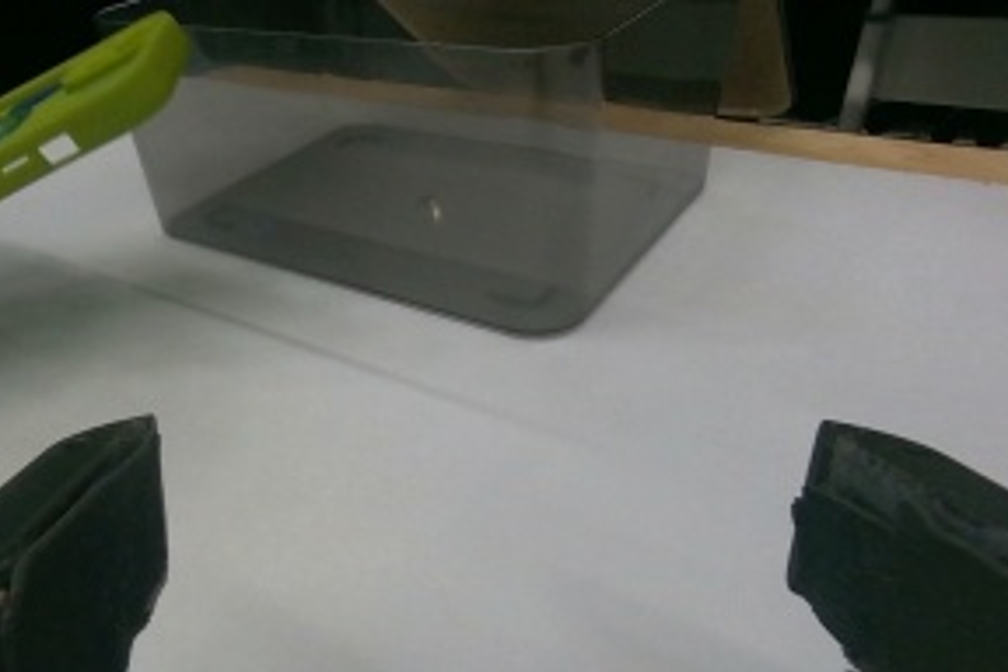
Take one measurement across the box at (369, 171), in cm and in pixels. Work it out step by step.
Actual size ≈ 25.2 cm
Edges: (140, 158), (699, 191)
Size in the image = √((699 − 140)² + (191 − 158)²) = 560 px
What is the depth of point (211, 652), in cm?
18.7
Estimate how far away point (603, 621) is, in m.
0.18
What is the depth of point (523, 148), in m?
0.23
